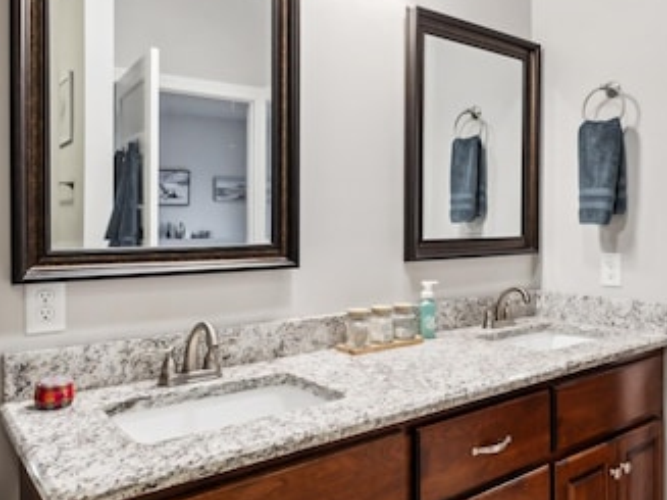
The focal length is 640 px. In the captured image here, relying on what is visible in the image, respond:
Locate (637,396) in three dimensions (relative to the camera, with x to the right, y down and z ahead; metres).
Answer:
(0.98, 0.47, 1.97)

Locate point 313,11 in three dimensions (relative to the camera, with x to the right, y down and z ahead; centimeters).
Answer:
(-6, -72, 191)

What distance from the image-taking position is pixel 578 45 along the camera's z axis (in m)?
2.36

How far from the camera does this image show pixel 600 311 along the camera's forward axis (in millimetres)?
2293

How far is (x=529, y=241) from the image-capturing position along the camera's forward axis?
2464 millimetres

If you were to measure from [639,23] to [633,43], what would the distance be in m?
0.07

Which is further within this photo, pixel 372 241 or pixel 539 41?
pixel 539 41

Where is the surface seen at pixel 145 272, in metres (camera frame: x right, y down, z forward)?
(-0.45, 0.05, 1.60)

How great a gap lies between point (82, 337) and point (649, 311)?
1.78 metres

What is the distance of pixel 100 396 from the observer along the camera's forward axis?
1473 mm

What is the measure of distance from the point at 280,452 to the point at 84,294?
665 mm

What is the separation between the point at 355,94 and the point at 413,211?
1.40ft

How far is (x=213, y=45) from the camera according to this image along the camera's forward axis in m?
1.72

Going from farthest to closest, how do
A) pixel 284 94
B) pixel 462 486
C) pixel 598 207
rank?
pixel 598 207, pixel 284 94, pixel 462 486

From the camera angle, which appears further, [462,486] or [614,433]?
[614,433]

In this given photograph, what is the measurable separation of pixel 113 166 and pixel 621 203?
5.49 feet

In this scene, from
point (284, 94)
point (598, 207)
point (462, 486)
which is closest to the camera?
point (462, 486)

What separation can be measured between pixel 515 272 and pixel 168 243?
139 cm

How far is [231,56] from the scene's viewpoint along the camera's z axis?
175 centimetres

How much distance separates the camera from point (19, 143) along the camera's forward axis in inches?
56.4

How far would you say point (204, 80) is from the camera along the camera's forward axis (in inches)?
67.2

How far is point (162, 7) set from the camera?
1.64 m

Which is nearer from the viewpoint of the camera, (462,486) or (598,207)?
(462,486)
